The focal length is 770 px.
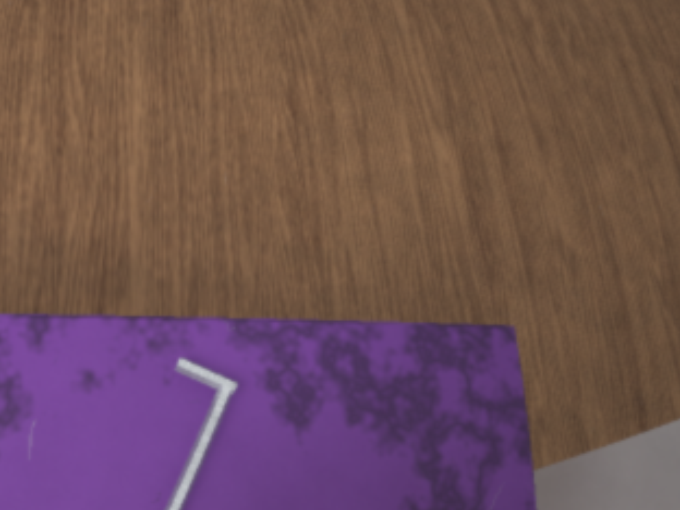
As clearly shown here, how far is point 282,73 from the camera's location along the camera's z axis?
4.219ft

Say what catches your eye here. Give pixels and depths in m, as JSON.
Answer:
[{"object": "hex key", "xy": [201, 441], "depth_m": 0.233}]

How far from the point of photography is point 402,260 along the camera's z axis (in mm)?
1200

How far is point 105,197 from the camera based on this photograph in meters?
1.09

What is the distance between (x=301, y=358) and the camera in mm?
260

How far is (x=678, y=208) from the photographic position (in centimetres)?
147.1
